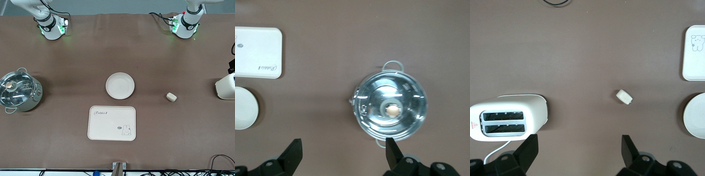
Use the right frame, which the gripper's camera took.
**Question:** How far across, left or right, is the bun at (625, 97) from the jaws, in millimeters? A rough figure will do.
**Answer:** right 154

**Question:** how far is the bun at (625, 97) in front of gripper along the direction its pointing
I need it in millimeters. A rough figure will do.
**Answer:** 402

